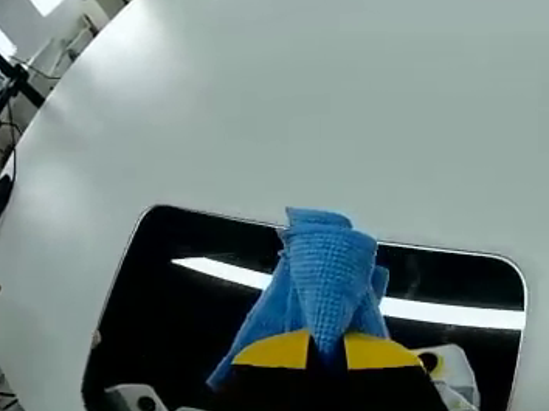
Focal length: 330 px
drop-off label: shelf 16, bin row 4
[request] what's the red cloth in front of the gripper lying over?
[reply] the cloth is actually blue, and it's over a shiny black surface.
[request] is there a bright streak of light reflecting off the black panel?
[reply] yes, there is
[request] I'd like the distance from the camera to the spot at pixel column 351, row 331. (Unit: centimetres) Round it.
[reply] 10 cm
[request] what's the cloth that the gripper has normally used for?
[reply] wiping and cleaning surfaces
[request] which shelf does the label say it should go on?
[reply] the label says shelf 16.
